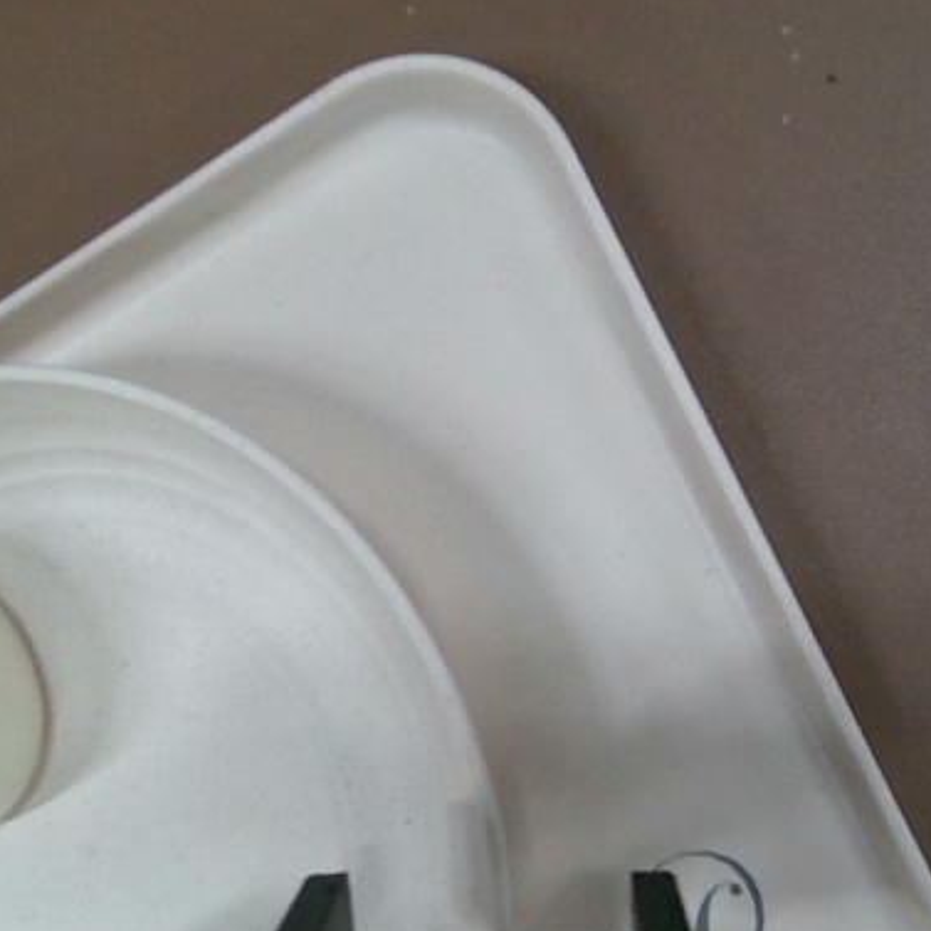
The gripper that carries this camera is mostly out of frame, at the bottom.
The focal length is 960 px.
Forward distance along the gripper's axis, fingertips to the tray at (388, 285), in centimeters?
3.2
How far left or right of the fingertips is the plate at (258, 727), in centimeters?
left: 4.8
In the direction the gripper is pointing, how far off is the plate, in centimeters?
3.0
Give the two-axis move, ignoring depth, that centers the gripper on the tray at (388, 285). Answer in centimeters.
left: 2.0 and up: 11.2
